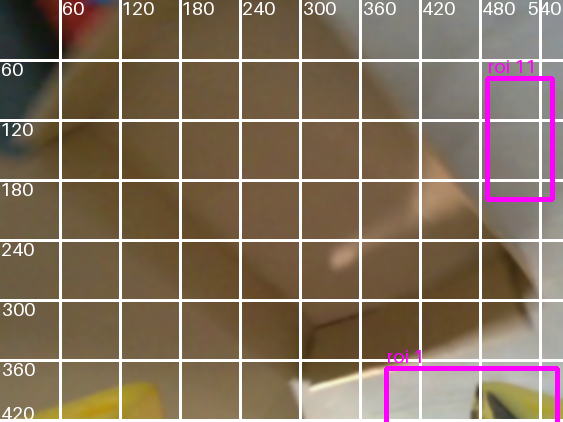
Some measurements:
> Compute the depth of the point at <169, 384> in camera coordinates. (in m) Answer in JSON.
{"result_m": 0.238}
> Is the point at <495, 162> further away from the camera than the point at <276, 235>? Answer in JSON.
{"result": false}
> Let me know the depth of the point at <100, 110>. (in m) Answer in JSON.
{"result_m": 0.261}
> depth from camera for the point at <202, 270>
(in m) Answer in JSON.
{"result_m": 0.278}
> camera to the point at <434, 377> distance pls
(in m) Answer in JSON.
{"result_m": 0.278}
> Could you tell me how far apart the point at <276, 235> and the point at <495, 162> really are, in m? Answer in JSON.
{"result_m": 0.130}
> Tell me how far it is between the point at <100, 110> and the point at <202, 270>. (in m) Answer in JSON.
{"result_m": 0.103}
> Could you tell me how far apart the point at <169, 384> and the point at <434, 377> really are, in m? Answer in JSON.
{"result_m": 0.153}
